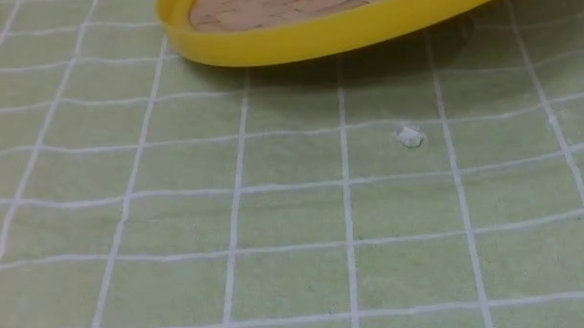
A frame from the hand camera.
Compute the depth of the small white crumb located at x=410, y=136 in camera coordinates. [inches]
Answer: 15.0
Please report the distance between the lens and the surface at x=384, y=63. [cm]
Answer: 42.9
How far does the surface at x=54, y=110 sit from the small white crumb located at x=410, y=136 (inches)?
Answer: 6.6
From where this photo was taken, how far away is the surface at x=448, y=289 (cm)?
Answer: 30.5
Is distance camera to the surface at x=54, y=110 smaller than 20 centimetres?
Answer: no
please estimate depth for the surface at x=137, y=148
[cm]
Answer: 38.9
